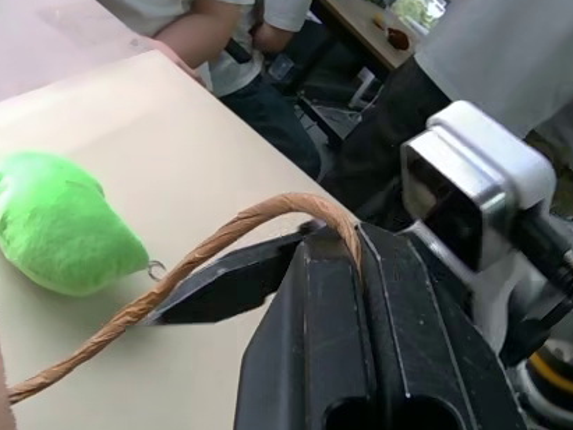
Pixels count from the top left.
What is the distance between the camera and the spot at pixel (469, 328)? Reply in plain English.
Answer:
Somewhere near 3 in.
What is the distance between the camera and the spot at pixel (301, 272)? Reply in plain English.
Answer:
Somewhere near 3 in.
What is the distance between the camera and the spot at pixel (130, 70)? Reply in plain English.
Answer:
Somewhere near 22 in.
